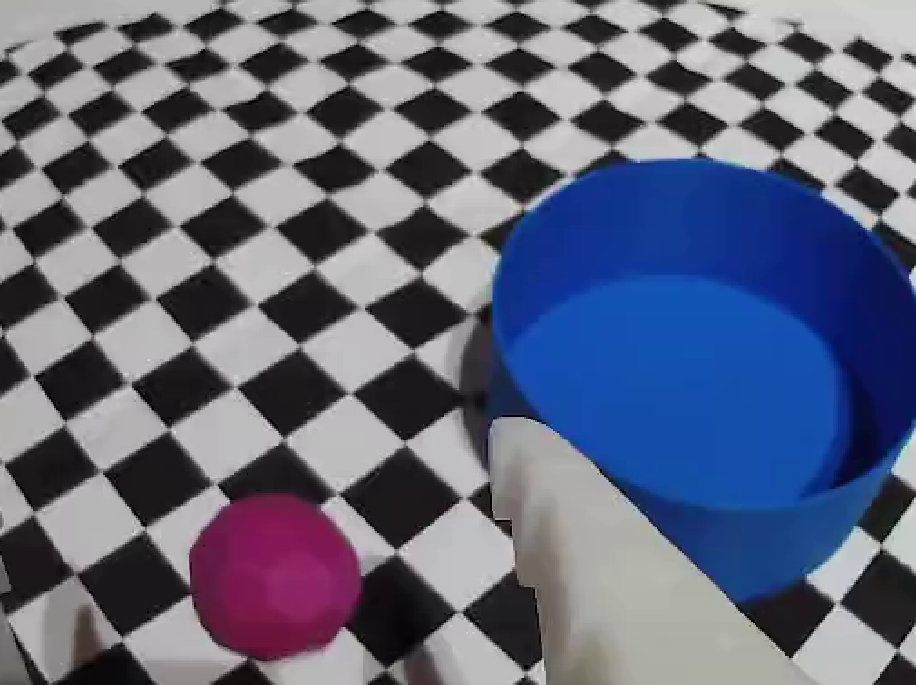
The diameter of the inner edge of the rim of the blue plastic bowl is 10 cm.
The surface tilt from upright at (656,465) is 88°.
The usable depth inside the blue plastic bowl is 4 cm.
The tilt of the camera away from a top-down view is 41°.
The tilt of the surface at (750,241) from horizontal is 87°.
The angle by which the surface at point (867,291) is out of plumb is 2°.
